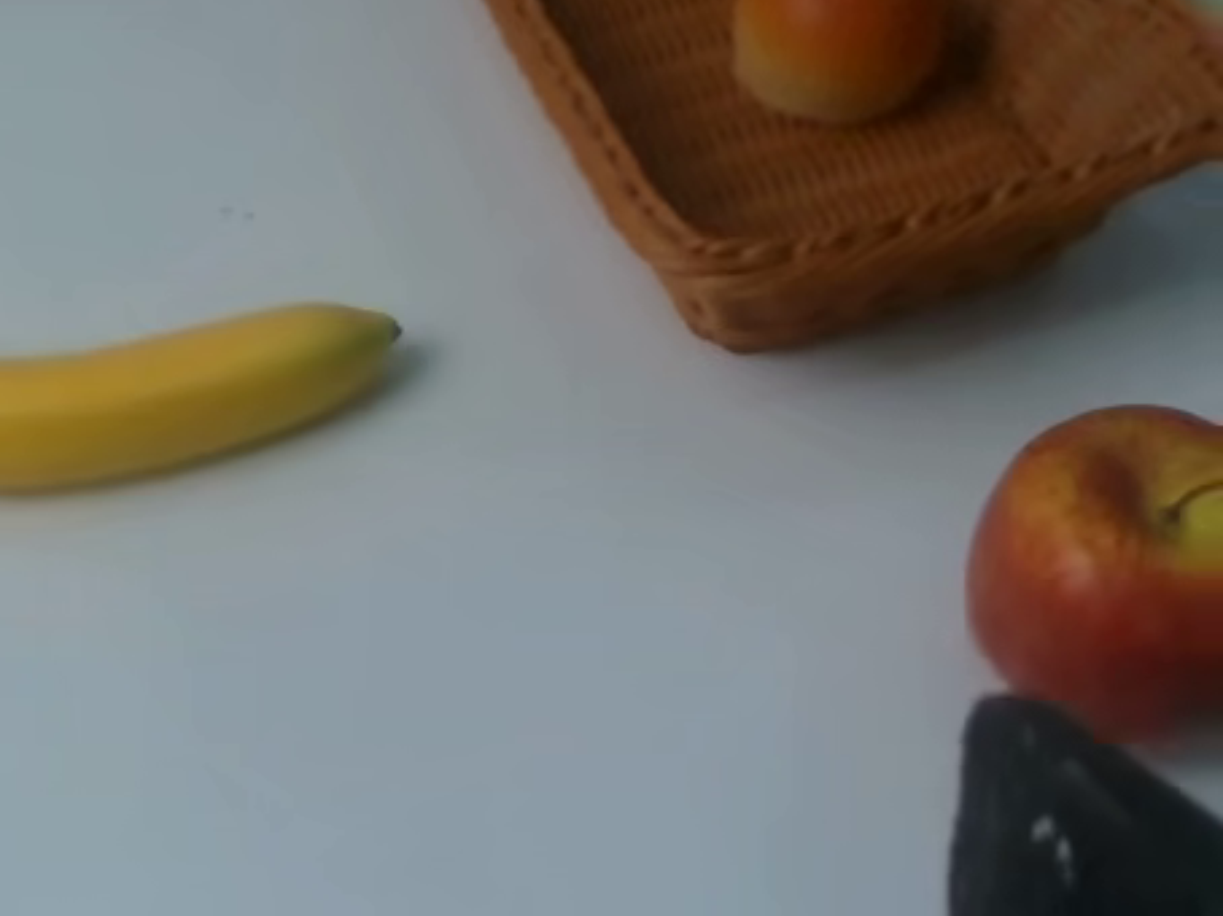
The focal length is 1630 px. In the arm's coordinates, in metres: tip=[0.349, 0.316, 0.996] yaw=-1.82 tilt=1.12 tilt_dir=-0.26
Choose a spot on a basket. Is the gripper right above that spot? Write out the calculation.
Basket: at (844, 289)
Going straight down, the gripper lands: below the picture
Offset right in the picture ≈ 0.138 m
Offset up in the picture ≈ 0.261 m
Picture right, in the arm's axes = (cos(yaw), sin(yaw)) = (cos(-1.82), sin(-1.82)) = (-0.247, -0.969)
Picture up, in the arm's axes = (-sin(yaw), cos(yaw)) = (0.969, -0.247)
Move = offset right × picture right + offset up × picture up = 0.138 × (-0.247, -0.969) + 0.261 × (0.969, -0.247) = (0.219, -0.198) m
Goal = tip + move = (0.349, 0.316) + (0.219, -0.198) = (0.568, 0.118) m
Length of the move = √(0.219² + (-0.198)²) = 0.295 m
Lined up (within 0.02 m)? 0.295 ≥ 0.02, so no
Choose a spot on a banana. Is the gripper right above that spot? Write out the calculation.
Banana: at (79, 400)
Going straight down, the gripper lands: below the picture
Offset right in the picture ≈ -0.080 m
Offset up in the picture ≈ 0.240 m
Picture right, in the arm's axes = (cos(yaw), sin(yaw)) = (cos(-1.82), sin(-1.82)) = (-0.247, -0.969)
Picture up, in the arm's axes = (-sin(yaw), cos(yaw)) = (0.969, -0.247)
Move = offset right × picture right + offset up × picture up = -0.080 × (-0.247, -0.969) + 0.240 × (0.969, -0.247) = (0.252, 0.018) m
Goal = tip + move = (0.349, 0.316) + (0.252, 0.018) = (0.601, 0.334) m
Length of the move = √(0.252² + 0.018²) = 0.253 m
Lined up (within 0.02 m)? 0.253 ≥ 0.02, so no
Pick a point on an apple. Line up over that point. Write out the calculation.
Apple: at (1105, 564)
Going straight down, the gripper lands: below the picture
Offset right in the picture ≈ 0.172 m
Offset up in the picture ≈ 0.155 m
Picture right, in the arm's axes = (cos(yaw), sin(yaw)) = (cos(-1.82), sin(-1.82)) = (-0.247, -0.969)
Picture up, in the arm's axes = (-sin(yaw), cos(yaw)) = (0.969, -0.247)
Move = offset right × picture right + offset up × picture up = 0.172 × (-0.247, -0.969) + 0.155 × (0.969, -0.247) = (0.108, -0.205) m
Goal = tip + move = (0.349, 0.316) + (0.108, -0.205) = (0.457, 0.111) m
Length of the move = √(0.108² + (-0.205)²) = 0.232 m
Lined up already (within 0.02 m)? 0.232 ≥ 0.02, so no
